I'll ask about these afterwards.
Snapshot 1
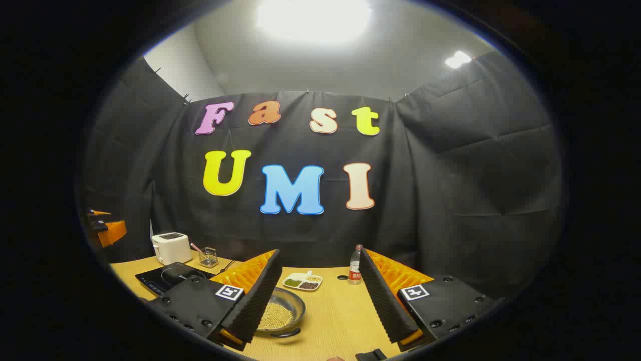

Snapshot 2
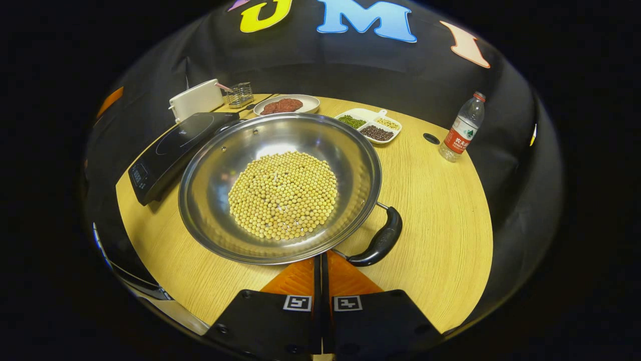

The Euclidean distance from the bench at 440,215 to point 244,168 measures 35 centimeters.
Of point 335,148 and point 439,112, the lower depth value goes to point 335,148.
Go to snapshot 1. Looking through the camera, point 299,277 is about 65 centimeters away.
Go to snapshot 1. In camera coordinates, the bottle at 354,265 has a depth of 60 centimeters.
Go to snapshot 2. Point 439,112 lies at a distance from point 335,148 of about 52 centimeters.
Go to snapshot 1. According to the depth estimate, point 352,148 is 101 centimeters from the camera.
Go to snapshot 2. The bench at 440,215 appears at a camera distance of 22 centimeters.
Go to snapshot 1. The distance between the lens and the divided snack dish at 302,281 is 61 centimeters.
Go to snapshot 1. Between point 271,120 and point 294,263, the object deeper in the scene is point 271,120.
